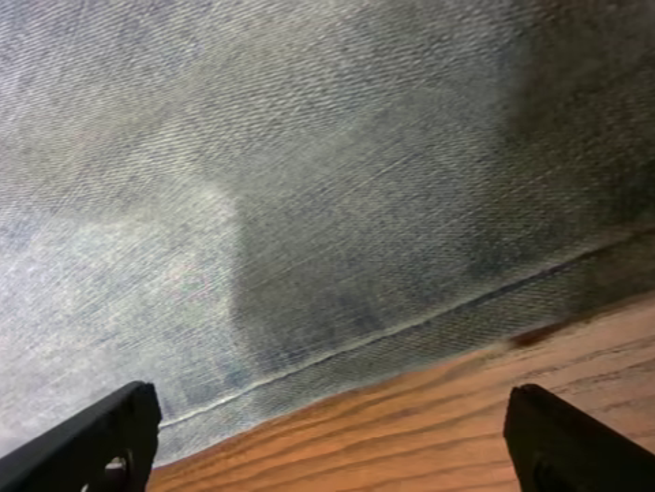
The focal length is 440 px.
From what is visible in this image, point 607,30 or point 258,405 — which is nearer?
point 607,30

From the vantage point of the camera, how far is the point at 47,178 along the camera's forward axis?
123 millimetres

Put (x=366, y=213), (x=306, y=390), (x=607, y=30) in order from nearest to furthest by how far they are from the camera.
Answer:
1. (x=607, y=30)
2. (x=366, y=213)
3. (x=306, y=390)

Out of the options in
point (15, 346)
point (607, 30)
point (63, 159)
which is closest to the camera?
point (607, 30)

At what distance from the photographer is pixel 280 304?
121 millimetres

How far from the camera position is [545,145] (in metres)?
0.077

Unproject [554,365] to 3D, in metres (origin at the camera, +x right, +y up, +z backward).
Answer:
(0.054, -0.028, -0.104)

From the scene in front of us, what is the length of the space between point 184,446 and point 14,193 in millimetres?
120

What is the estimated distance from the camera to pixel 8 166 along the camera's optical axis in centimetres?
12.5

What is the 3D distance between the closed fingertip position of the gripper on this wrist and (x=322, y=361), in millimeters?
33

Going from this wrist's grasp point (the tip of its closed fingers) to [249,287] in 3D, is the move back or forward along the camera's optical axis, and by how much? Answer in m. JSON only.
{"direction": "forward", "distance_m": 0.027}

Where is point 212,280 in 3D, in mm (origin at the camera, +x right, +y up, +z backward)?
(-33, -10, -126)

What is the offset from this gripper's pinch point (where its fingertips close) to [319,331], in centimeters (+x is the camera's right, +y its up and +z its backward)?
(-0.3, 1.1, -2.6)

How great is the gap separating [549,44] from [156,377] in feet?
0.527

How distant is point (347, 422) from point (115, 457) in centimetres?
8.0

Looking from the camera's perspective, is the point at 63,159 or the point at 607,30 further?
the point at 63,159

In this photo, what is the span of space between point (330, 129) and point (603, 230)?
0.055 meters

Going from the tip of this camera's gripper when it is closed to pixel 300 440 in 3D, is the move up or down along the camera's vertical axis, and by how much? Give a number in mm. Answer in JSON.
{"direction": "down", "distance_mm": 35}

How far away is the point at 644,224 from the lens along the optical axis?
79 mm

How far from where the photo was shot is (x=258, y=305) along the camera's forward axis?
0.409ft

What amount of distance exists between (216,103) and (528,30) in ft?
0.198

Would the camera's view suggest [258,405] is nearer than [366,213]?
No

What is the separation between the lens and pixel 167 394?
0.560 feet

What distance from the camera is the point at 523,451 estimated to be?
0.087 metres

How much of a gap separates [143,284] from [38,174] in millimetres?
42

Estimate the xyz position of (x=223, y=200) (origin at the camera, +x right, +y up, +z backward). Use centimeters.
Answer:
(-2.5, 1.1, -10.7)

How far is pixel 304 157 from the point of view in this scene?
0.094m
